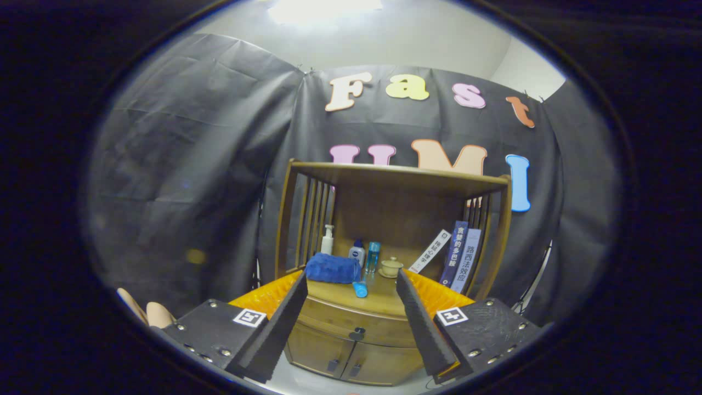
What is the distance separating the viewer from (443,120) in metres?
0.71

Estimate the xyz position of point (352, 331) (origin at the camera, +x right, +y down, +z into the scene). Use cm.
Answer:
(-0.8, 37.2, 35.2)

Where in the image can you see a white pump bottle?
(327, 240)

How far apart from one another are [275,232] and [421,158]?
76.9 centimetres

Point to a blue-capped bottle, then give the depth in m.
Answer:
(357, 252), 0.661 m

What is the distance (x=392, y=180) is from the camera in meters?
0.48

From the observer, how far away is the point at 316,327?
375 millimetres

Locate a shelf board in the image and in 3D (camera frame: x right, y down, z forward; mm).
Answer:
[400,178], at (115, -77, 444)

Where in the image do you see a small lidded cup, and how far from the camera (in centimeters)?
(391, 267), 57.3 centimeters

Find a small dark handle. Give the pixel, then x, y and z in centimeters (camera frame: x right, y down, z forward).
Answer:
[357,333], at (0.4, 37.4, 34.4)

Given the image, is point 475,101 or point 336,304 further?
point 475,101

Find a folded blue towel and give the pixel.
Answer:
[332, 269]

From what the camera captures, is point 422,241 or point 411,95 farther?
point 411,95

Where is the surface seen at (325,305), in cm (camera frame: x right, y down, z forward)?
(-7.5, 28.6, 37.8)

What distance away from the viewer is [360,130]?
2.671 feet

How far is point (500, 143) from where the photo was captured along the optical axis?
0.61 meters

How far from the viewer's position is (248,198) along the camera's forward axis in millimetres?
738

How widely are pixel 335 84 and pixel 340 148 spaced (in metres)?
0.59

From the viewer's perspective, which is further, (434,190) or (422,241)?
(422,241)

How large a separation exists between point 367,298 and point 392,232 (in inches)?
13.07

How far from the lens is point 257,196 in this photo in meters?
0.79

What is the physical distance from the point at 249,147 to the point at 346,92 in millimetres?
662

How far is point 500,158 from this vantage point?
612 mm
